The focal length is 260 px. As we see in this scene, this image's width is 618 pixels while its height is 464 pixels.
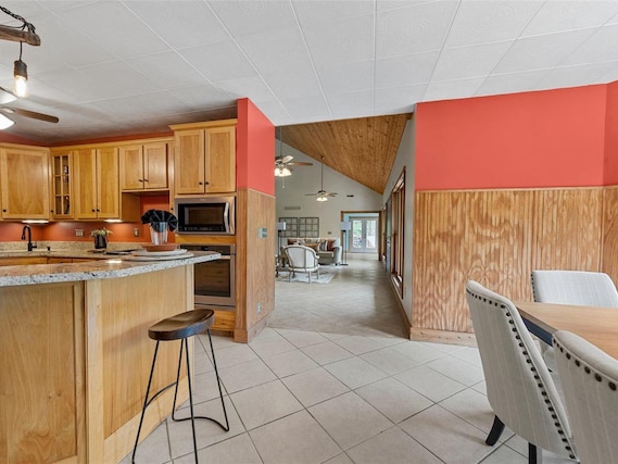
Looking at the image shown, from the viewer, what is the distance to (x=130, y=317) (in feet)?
4.76

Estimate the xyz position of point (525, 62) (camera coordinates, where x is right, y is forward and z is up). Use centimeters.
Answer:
(180, 220, 141)

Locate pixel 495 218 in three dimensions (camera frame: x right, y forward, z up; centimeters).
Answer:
(193, 273, 13)

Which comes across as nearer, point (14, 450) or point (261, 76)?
point (14, 450)

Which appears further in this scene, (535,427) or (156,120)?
(156,120)

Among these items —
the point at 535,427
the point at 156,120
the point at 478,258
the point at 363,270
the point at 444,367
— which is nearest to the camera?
the point at 535,427

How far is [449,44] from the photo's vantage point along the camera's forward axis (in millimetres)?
1975

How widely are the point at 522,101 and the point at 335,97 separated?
6.22 feet

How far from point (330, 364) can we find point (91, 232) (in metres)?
3.82

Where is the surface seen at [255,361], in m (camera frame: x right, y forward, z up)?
(-0.49, 2.40, -1.18)

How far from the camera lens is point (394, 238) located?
593 cm

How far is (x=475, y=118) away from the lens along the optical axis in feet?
9.15

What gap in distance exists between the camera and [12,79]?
247cm

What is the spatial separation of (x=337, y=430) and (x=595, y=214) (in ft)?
10.1

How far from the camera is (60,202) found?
12.3ft

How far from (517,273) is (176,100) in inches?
159

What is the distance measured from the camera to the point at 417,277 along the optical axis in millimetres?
2916

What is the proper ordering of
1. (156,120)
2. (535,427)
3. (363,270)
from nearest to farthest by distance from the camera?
(535,427) → (156,120) → (363,270)

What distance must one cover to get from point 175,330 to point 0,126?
282 centimetres

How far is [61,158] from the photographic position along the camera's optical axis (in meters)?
3.69

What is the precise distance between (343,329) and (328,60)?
9.21 feet

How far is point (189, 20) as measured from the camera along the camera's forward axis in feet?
5.72

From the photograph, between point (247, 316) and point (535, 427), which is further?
point (247, 316)
